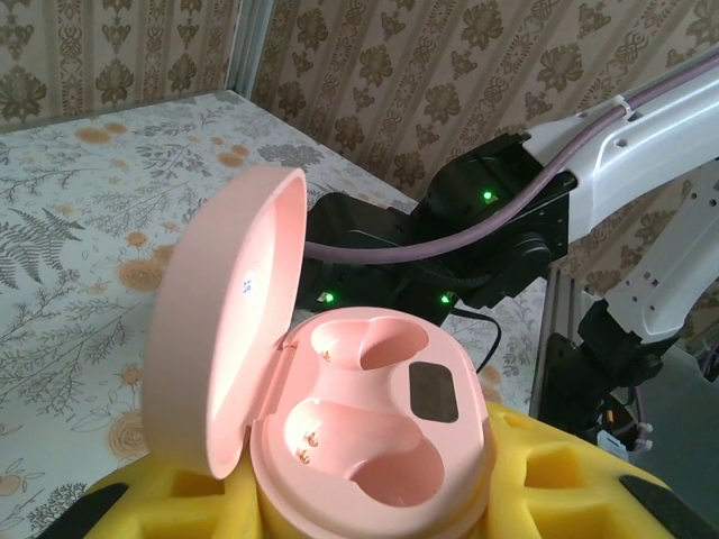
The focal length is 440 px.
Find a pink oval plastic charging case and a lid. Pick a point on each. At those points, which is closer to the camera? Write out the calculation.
Pink oval plastic charging case: pixel (357, 409), depth ~ 7.5 cm
Lid: pixel (228, 291), depth ~ 5.4 cm
Depths: 5.4 < 7.5
Closer to the camera: lid
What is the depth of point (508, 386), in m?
0.533
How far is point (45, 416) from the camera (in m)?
0.317
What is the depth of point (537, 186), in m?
0.236
